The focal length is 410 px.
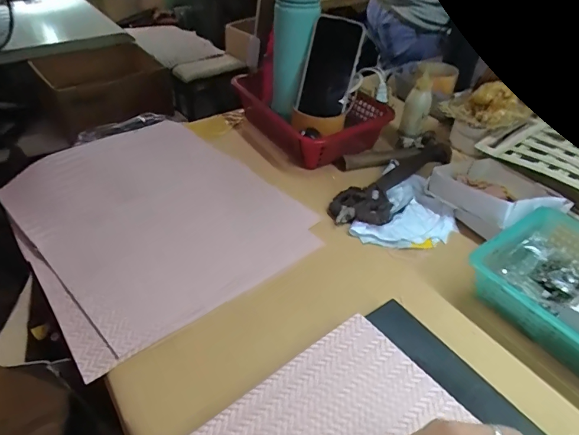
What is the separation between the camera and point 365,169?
0.653 meters

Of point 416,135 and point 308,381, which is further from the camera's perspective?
point 416,135

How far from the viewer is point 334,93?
63.9cm

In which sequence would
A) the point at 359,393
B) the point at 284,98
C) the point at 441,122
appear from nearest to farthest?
1. the point at 359,393
2. the point at 284,98
3. the point at 441,122

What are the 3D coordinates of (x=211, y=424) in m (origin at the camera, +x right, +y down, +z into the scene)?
(-0.066, 0.174, 0.346)

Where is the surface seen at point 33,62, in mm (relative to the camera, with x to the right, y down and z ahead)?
(-698, -421, 1124)

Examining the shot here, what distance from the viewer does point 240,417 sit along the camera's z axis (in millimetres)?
352

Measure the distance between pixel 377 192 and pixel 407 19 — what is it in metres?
0.899

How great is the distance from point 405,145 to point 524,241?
0.888ft

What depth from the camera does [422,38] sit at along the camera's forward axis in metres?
1.306

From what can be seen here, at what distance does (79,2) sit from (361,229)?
1345 millimetres

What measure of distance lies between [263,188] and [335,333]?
1.339 feet

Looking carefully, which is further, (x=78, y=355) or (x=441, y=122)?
(x=441, y=122)

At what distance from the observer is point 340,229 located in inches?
22.13

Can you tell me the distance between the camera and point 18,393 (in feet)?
1.944

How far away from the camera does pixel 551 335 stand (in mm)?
426

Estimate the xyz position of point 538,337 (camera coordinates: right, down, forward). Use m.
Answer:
(0.263, 0.127, 0.436)

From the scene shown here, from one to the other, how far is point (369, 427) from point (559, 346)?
226 millimetres

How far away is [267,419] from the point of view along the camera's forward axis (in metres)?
0.351

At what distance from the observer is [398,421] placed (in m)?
0.355

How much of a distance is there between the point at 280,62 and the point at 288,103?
65 mm

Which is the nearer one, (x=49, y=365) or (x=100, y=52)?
(x=49, y=365)

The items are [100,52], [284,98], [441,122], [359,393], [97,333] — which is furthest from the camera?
[100,52]
